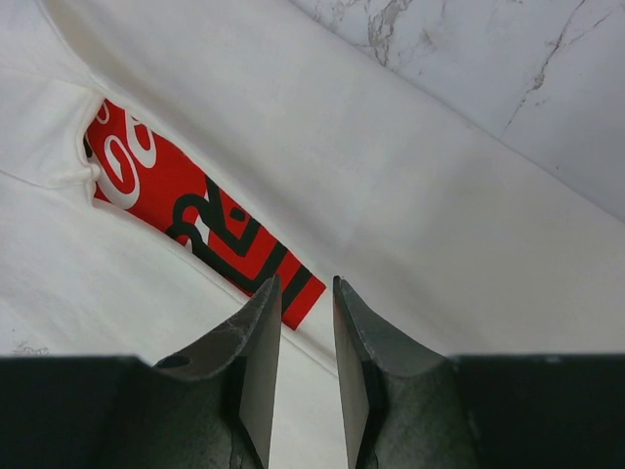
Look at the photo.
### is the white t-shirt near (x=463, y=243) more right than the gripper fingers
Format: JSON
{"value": true}

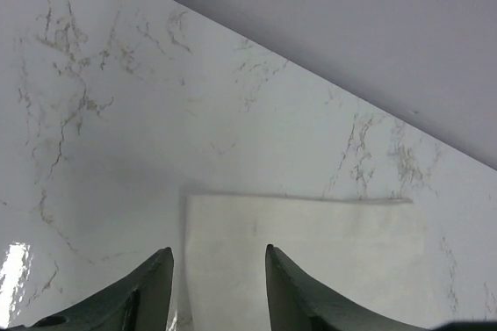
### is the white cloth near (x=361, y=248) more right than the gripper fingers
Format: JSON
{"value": true}

